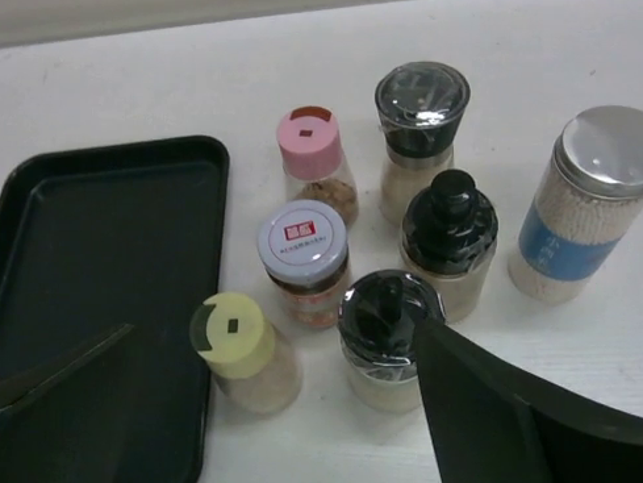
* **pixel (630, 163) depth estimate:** 11.2 inches
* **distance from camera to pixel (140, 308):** 17.5 inches
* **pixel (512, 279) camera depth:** 16.3 inches
